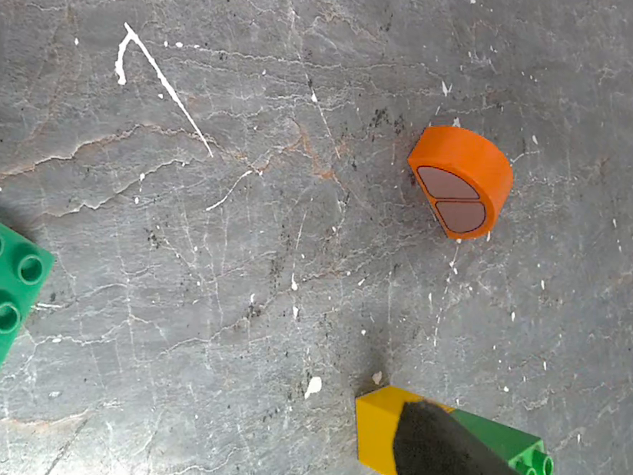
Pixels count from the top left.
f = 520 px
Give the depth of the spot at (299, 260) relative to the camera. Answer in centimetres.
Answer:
Around 28.2 centimetres.
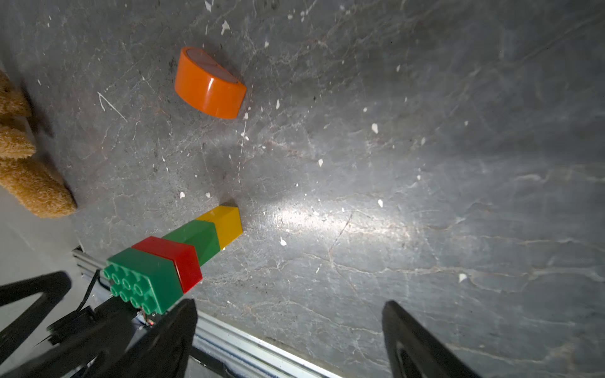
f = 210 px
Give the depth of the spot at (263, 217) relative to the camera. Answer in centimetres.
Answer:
Around 23.9 centimetres.
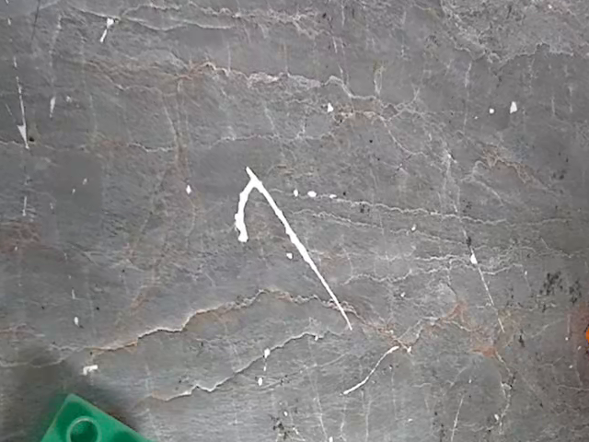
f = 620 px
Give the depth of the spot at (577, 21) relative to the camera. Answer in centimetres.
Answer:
Around 35.6 centimetres.
